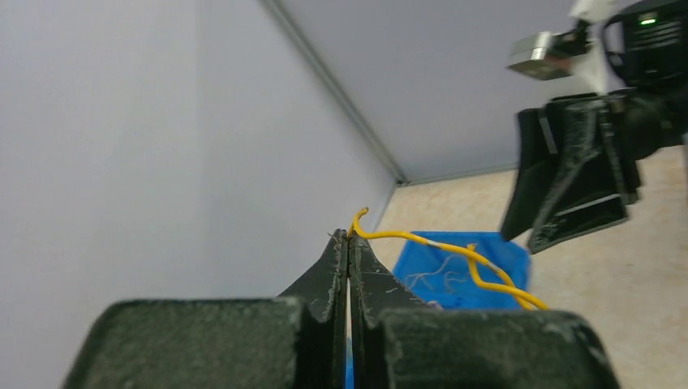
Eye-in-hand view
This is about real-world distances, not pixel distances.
[request] What is the Euclidean distance between pixel (573, 39) and pixel (2, 236)? Answer in a sentence.
[reply] In the real scene, pixel (573, 39) and pixel (2, 236) are separated by 76.2 centimeters, point to point.
[request] How far is pixel (396, 160) from me, looking through this camera? Answer in a sentence.
[reply] The camera depth at pixel (396, 160) is 117.0 centimeters.
[request] please estimate depth for pixel (152, 71)
Answer in a sentence.
[reply] Pixel (152, 71) sits 69.7 centimeters from the camera.
